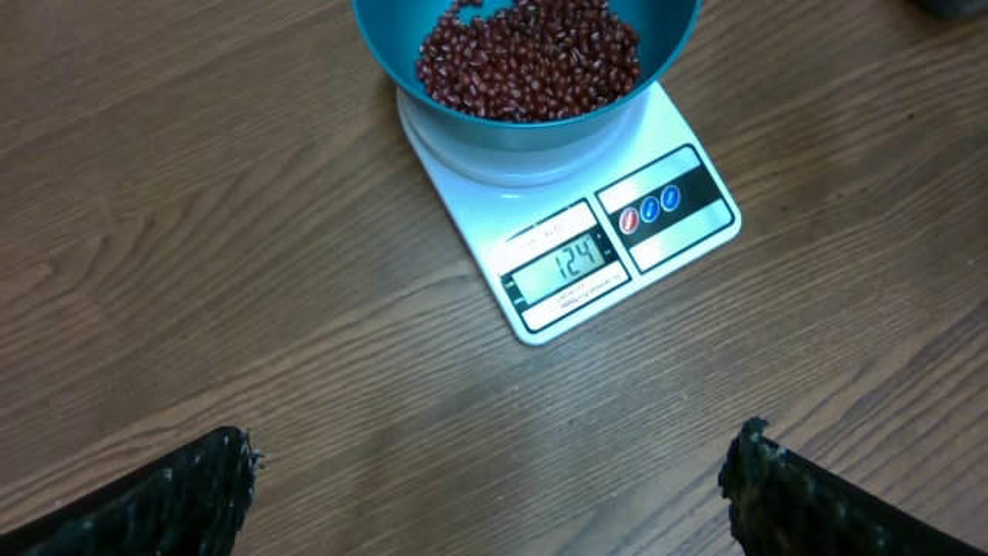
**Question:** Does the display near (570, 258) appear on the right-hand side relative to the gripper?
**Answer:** yes

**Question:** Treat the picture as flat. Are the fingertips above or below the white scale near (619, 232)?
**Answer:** below

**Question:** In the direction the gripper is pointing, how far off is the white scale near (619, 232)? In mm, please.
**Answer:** 206 mm

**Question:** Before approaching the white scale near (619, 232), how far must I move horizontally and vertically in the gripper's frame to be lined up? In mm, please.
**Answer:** right: 73 mm, then down: 33 mm

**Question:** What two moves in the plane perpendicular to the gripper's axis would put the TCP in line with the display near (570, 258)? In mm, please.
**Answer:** right: 43 mm, then down: 46 mm

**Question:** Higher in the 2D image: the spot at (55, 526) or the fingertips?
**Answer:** the fingertips

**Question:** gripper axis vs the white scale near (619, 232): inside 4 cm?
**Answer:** no

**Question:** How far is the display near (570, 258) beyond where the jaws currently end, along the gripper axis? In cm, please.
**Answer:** 19.7 cm

